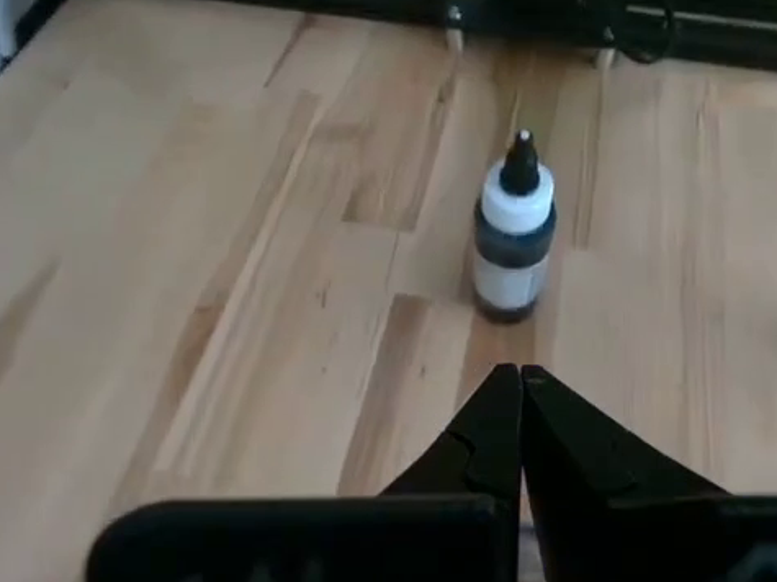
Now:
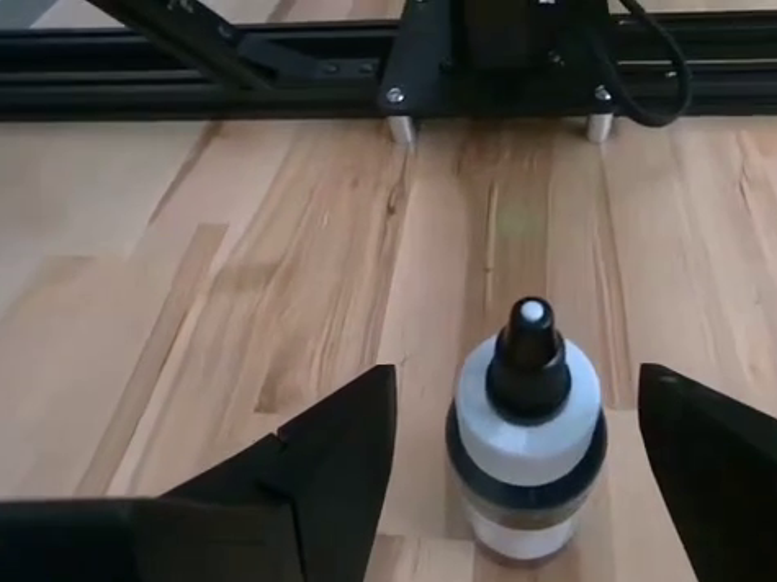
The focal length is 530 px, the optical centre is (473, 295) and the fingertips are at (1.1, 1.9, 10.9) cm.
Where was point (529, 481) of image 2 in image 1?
[515, 229]
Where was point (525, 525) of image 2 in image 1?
[510, 262]
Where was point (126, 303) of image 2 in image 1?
[252, 140]
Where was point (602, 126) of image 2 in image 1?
[606, 59]
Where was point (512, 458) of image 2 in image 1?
[509, 214]
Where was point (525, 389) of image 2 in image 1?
[517, 170]
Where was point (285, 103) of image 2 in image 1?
[364, 6]
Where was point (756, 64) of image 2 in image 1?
[730, 24]
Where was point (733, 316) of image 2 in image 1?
[666, 200]
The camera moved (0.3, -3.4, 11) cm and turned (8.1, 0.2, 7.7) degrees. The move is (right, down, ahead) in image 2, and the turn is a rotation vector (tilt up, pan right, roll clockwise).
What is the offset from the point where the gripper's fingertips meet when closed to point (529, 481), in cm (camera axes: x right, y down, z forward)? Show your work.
In image 1: (515, 229)
Lens distortion: small
Without the rotation = (515, 229) rotated by (-8.1, -0.2, -7.7) degrees = (509, 299)
Parallax in y = 299 - 481 = -182 px
Pixels from centre = 299 - 295 = 4 px
Depth = (focal length * move down - pixels from centre * move ahead) / parallax = (530 * (-3.4) - 4 * 11) / (-182) = (-1802 - 44) / (-182) = -1846 / (-182) = 10.1 cm
Right of the camera = (x - centre x) * depth / focal length = (529 - 473) * 10.1 / 530 = 1.1 cm
Down from the camera = (y - centre y) * depth / focal length = (481 - 295) * 10.1 / 530 = 3.5 cm
Offset = (right, down, depth) - fingertips = (1.1, 3.5, 10.1) - (1.1, 1.9, 10.9) = (0.0, 1.6, -0.8) cm
Would closing now pinch that exact spot? maybe
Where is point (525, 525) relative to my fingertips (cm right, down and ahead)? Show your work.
In image 1: (510, 262)
Lens distortion: small
Without the rotation = (510, 262) rotated by (-8.1, -0.2, -7.7) degrees = (508, 332)
Parallax in y = 332 - 525 = -193 px
Pixels from centre = 332 - 295 = 37 px
Depth = (focal length * move down - pixels from centre * move ahead) / parallax = (530 * (-3.4) - 37 * 11) / (-193) = (-1802 - 407) / (-193) = -2209 / (-193) = 11.4 cm
Right of the camera = (x - centre x) * depth / focal length = (525 - 473) * 11.4 / 530 = 1.1 cm
Down from the camera = (y - centre y) * depth / focal length = (525 - 295) * 11.4 / 530 = 4.9 cm
Offset = (right, down, depth) - fingertips = (1.1, 4.9, 11.4) - (1.1, 1.9, 10.9) = (0.0, 3.0, 0.5) cm
Would closing now pinch that exact spot? no
